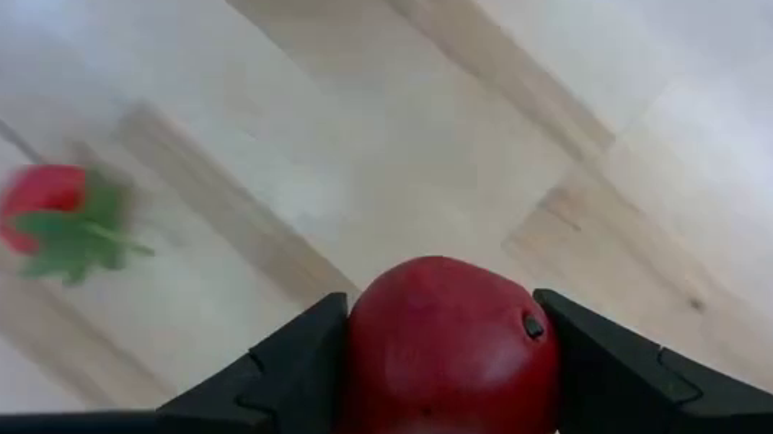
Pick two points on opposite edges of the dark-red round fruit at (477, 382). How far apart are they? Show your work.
Actual size ~ 3.9 cm
Endpoints: (345, 367), (558, 392)
Size in pixels = sqrt((558 - 345)**2 + (392 - 367)**2) = 214 px
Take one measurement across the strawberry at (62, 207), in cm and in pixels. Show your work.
Actual size ~ 3.7 cm
Endpoints: (46, 165), (88, 275)
Size in pixels = sqrt((88 - 46)**2 + (275 - 165)**2) = 118 px
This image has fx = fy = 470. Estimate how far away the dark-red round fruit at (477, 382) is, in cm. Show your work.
Distance from the camera = focal length * actual size / size in pixels = 470 * 3.9 / 214 = 8.6 cm
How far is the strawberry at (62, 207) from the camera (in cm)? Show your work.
Distance from the camera = focal length * actual size / size in pixels = 470 * 3.7 / 118 = 14.7 cm
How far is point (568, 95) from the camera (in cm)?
16.3
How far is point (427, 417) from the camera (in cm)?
7.8
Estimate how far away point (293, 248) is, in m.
0.167
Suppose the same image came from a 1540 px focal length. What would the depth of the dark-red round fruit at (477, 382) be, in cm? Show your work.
Distance from the camera = focal length * actual size / size in pixels = 1540 * 3.9 / 214 = 28.1 cm
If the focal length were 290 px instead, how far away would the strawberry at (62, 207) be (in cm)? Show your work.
Distance from the camera = focal length * actual size / size in pixels = 290 * 3.7 / 118 = 9.1 cm
